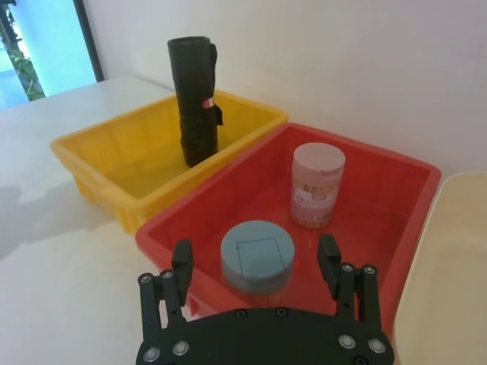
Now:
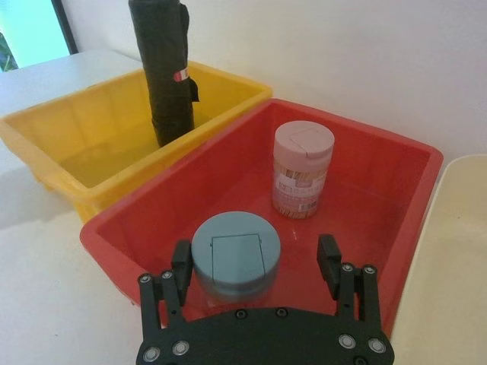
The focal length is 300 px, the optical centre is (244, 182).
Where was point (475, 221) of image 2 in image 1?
[473, 231]
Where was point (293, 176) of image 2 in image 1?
[309, 191]
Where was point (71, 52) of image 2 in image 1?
[98, 79]
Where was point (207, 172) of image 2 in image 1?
[233, 187]
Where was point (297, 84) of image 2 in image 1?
[309, 109]
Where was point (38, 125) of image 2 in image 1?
[83, 146]
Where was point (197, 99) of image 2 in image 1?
[221, 123]
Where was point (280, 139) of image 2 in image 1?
[298, 158]
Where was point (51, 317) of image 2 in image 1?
[102, 311]
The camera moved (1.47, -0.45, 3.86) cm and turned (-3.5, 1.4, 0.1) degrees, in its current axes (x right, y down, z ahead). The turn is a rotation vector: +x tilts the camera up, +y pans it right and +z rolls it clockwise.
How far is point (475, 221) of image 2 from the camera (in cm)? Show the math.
In image 1: (473, 231)
Lens distortion: small
Without the rotation = (473, 231) rotated by (3.5, -1.4, -0.1) degrees = (460, 211)
Disparity in x = 460 − 475 = -15 px
Pixels from centre = 460 − 244 = 216 px
Depth = (focal length × move right − pixels from centre × move ahead) ÷ disparity = (300 × 1.47 − 216 × 3.86) ÷ (-15) = (441 − 833.76) ÷ (-15) = -392.76 ÷ (-15) = 26.2 cm
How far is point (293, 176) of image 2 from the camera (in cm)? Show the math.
In image 1: (309, 191)
Lens distortion: small
Without the rotation = (309, 191) rotated by (3.5, -1.4, -0.1) degrees = (301, 173)
Disparity in x = 301 − 293 = 8 px, too small to triangulate
Depth by eye ≈ 25.0 cm
